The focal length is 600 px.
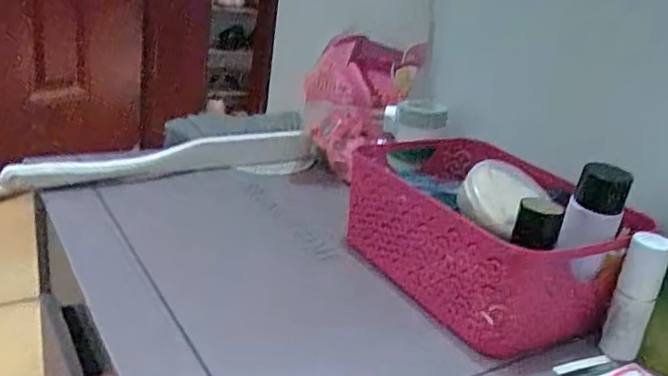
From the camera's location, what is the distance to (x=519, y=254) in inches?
16.47

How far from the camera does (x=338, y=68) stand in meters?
0.718

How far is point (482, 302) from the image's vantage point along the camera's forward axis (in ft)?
1.495

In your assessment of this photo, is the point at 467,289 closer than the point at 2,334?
Yes

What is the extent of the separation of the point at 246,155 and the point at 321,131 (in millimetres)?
105

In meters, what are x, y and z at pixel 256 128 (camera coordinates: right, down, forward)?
(-0.097, -0.074, 0.752)

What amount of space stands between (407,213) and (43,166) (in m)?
0.392

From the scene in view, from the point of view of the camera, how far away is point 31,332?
114.3cm

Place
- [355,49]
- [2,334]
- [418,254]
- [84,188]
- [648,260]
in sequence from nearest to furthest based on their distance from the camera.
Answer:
[648,260], [418,254], [84,188], [355,49], [2,334]

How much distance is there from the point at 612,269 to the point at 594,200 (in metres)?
0.064

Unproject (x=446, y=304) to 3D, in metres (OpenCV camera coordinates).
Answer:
(0.091, 0.094, 0.486)

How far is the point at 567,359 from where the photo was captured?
0.468 m

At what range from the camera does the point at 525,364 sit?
45.9 cm

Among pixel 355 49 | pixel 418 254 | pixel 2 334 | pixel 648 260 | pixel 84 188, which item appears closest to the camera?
pixel 648 260

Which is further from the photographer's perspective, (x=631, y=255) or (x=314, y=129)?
(x=314, y=129)

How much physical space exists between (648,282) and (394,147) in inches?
11.67

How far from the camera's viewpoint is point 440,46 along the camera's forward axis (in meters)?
0.630

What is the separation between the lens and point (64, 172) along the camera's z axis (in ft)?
2.109

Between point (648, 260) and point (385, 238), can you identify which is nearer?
point (648, 260)

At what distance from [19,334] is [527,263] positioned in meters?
1.055

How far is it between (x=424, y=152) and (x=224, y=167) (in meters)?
0.245

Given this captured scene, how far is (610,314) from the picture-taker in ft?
1.522

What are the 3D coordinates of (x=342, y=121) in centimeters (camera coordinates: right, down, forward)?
(1.0, -8.6, 76.9)
